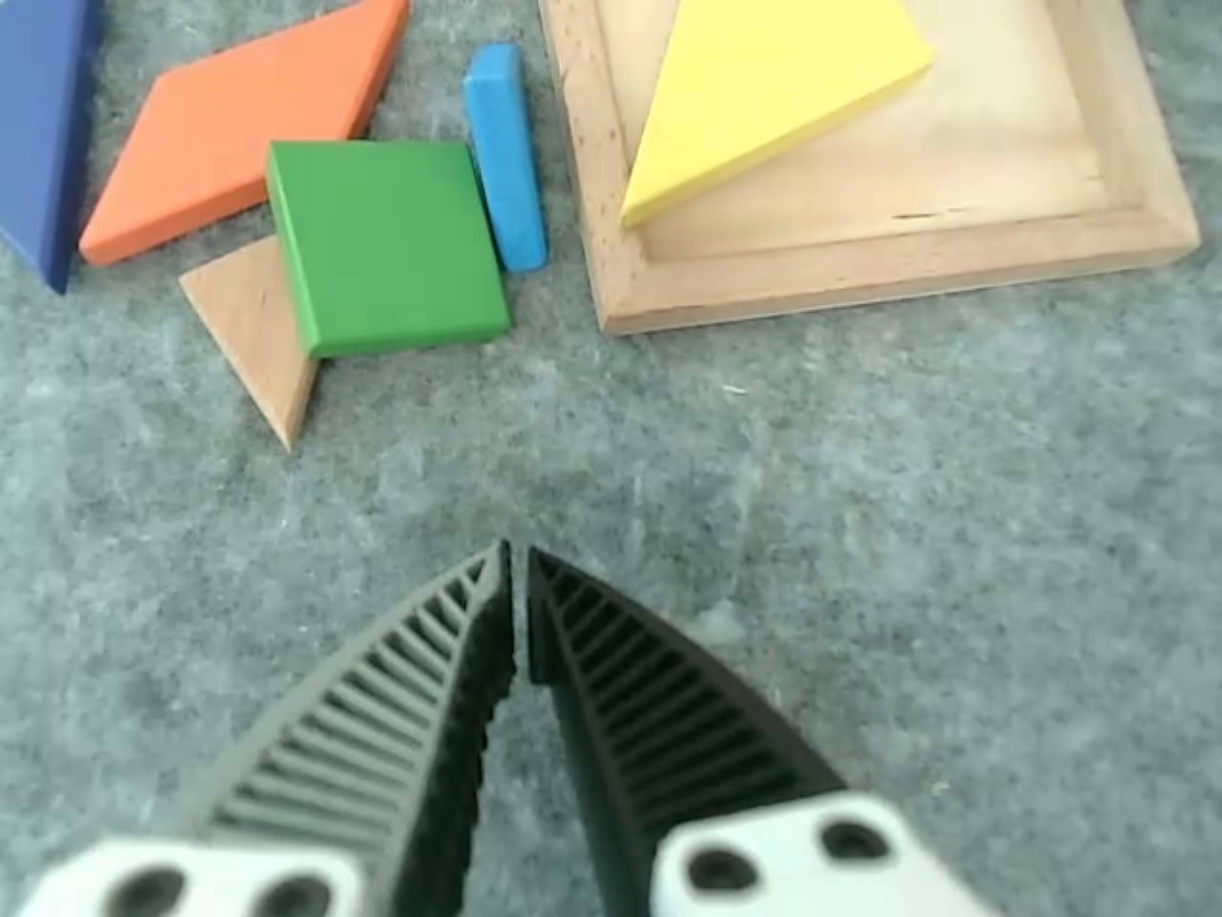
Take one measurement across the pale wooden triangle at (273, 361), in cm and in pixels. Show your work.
Real span ≈ 3.3 cm
Edges: (225, 254), (301, 421)
Span in pixels = √((301 − 225)² + (421 − 254)²) = 183 px
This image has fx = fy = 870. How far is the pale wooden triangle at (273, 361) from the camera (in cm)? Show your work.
Depth = focal length × real span ÷ span in pixels = 870 × 3.3 ÷ 183 = 15.7 cm
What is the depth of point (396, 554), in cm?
15.3
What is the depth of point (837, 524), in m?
0.161
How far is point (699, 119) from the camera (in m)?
0.164
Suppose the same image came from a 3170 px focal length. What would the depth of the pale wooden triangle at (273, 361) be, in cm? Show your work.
Depth = focal length × real span ÷ span in pixels = 3170 × 3.3 ÷ 183 = 57.2 cm
